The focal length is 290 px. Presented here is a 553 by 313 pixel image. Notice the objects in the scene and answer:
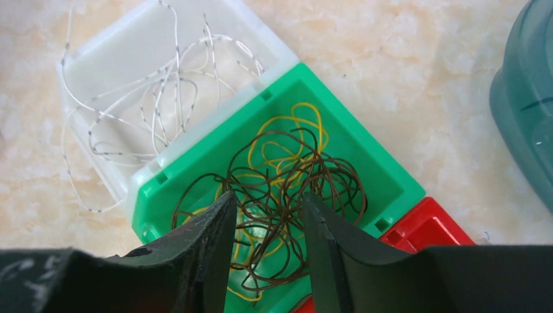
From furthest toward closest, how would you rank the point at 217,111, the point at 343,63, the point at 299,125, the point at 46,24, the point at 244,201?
the point at 46,24 > the point at 343,63 > the point at 244,201 > the point at 299,125 > the point at 217,111

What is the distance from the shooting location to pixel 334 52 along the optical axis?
0.935ft

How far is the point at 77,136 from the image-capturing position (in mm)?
244

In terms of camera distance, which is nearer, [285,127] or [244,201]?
[285,127]

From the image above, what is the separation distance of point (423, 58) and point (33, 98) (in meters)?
0.401

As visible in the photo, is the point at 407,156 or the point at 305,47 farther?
the point at 305,47

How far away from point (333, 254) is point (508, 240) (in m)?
0.247

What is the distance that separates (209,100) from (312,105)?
0.123 m

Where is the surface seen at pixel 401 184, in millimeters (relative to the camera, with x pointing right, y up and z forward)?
(77, -17, 175)

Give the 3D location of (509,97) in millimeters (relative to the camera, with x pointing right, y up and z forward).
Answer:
(161, 41, 194)

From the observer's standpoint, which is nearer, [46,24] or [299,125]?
[299,125]

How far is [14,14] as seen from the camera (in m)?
0.323

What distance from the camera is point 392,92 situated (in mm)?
271

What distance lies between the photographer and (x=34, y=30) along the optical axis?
0.316 metres

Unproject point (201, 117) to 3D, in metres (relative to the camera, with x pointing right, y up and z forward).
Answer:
(-0.072, 0.037, 0.275)

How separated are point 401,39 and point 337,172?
0.171 meters

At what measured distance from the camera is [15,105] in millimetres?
298

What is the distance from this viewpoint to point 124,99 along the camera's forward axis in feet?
0.876

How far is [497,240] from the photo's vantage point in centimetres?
23.7

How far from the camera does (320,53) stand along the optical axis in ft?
0.937

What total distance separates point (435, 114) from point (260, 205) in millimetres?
182

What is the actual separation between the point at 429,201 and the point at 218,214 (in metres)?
0.132

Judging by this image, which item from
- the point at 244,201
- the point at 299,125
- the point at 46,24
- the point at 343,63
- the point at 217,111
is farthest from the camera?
the point at 46,24
